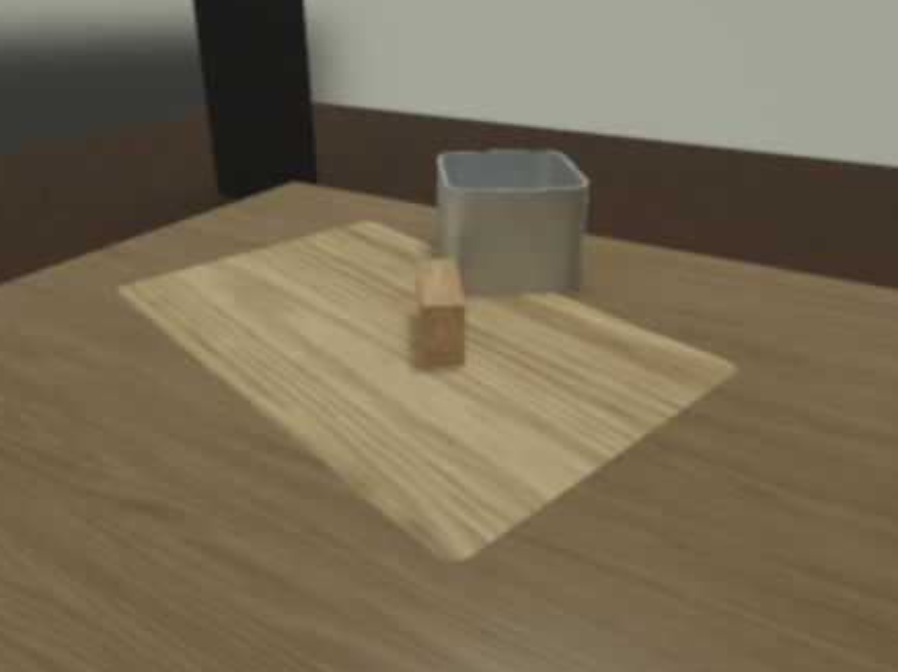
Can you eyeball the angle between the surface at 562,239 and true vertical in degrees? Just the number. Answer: 0
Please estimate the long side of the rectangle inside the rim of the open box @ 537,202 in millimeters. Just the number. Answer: 158
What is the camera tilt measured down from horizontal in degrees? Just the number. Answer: 28
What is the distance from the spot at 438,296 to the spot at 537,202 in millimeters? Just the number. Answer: 172
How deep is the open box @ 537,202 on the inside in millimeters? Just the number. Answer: 110
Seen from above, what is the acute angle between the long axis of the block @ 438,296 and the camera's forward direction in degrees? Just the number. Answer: 5
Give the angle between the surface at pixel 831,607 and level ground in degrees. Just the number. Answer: 0
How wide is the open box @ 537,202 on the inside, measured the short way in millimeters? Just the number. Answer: 142
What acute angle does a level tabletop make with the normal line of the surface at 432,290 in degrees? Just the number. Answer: 90
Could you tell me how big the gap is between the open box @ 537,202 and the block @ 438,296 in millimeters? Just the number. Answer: 43
